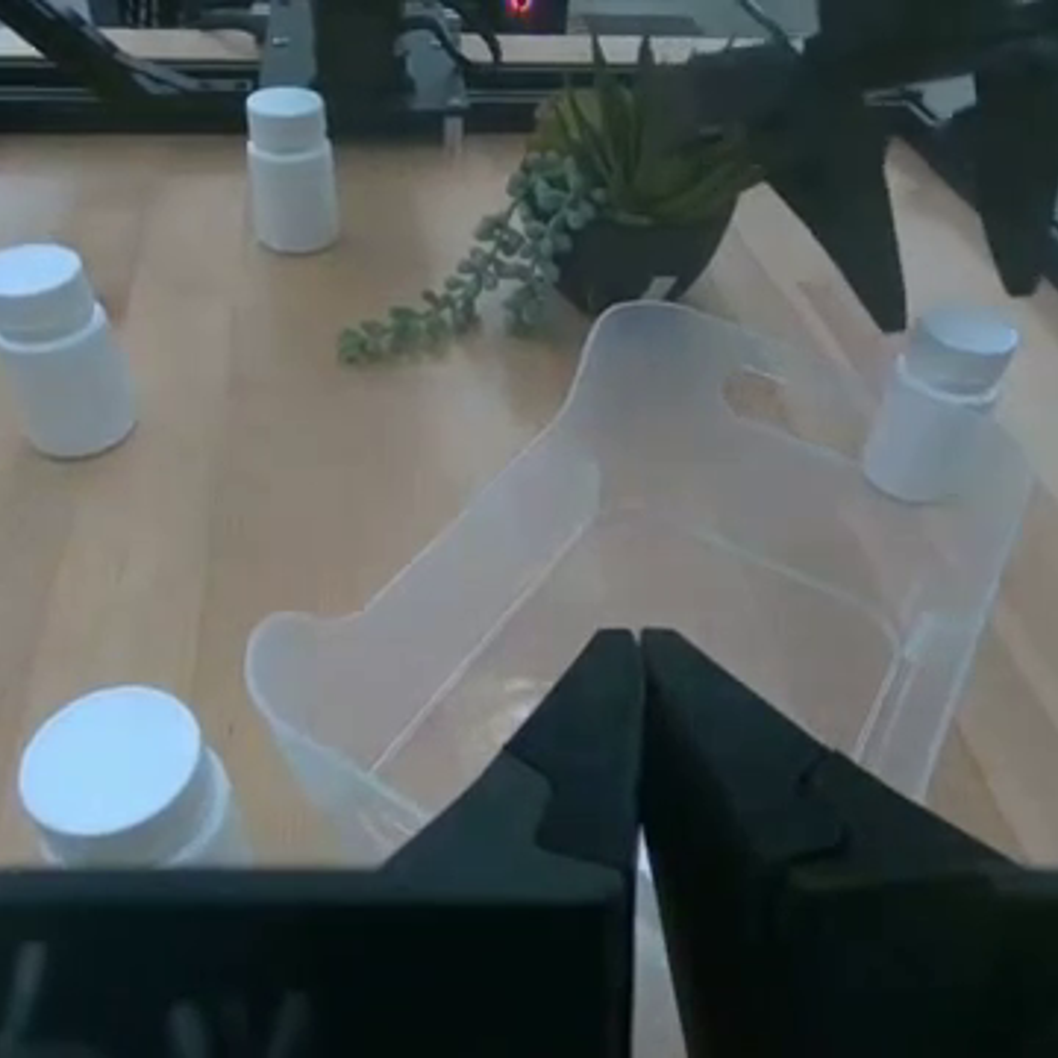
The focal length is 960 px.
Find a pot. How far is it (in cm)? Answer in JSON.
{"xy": [627, 263], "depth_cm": 42.3}
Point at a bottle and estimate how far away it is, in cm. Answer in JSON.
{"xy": [54, 339], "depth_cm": 33.1}
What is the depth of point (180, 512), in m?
0.346
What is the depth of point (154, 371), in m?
0.406
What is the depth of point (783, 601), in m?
0.336
